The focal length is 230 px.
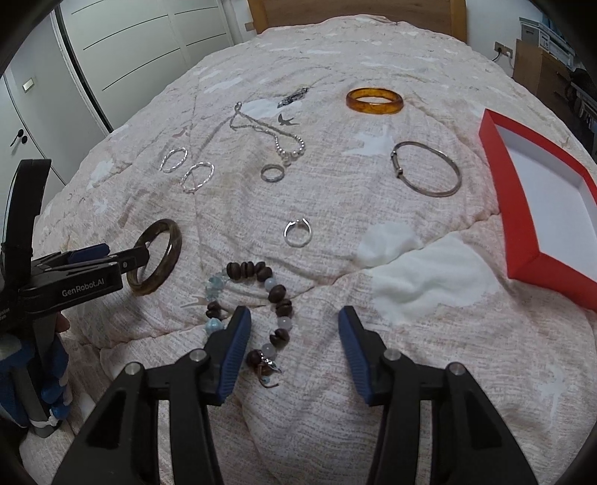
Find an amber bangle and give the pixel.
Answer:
(374, 100)

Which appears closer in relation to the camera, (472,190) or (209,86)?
(472,190)

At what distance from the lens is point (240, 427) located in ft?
0.312

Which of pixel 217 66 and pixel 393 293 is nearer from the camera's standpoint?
pixel 393 293

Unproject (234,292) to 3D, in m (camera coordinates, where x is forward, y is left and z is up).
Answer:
(0.141, 0.039, -0.026)

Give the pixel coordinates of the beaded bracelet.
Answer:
(258,299)

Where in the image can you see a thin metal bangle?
(426, 167)

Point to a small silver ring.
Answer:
(296, 233)

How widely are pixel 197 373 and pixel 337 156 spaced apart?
187 mm

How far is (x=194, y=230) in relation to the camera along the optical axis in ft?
0.582

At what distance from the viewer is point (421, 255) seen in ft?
0.414

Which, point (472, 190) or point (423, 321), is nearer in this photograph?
point (423, 321)

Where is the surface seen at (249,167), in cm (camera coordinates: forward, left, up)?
(19.6, 4.2, 7.6)

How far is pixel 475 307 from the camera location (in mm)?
100

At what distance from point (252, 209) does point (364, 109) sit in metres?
0.183

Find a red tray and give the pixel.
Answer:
[522, 238]

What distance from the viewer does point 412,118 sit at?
20.4 centimetres

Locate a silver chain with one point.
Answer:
(268, 130)

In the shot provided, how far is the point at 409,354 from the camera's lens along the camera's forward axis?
9.7 centimetres

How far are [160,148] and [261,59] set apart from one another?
0.540 metres

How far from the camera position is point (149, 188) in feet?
0.746

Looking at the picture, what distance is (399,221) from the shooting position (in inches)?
5.58

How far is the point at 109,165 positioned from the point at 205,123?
0.751 ft
